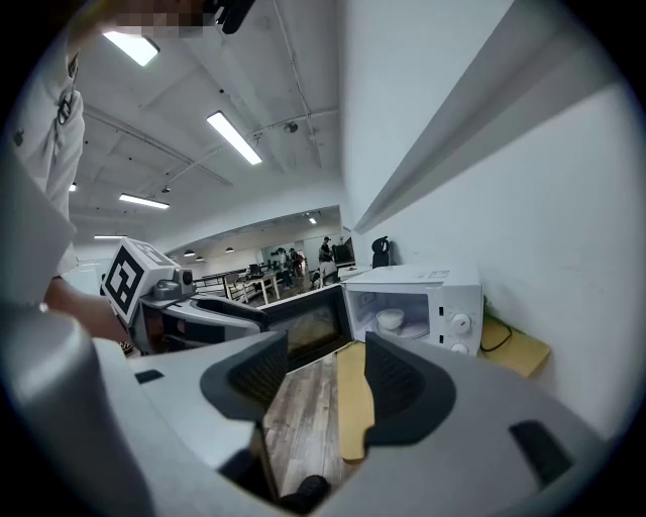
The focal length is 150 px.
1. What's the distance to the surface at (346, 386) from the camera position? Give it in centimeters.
36.4 centimeters
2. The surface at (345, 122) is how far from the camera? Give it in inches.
63.7 inches
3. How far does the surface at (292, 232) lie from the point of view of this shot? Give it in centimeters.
500.2 centimeters
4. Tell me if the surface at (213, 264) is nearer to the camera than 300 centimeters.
No
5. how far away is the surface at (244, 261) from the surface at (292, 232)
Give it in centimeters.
197.2 centimeters
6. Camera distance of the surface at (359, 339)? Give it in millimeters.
557 millimeters
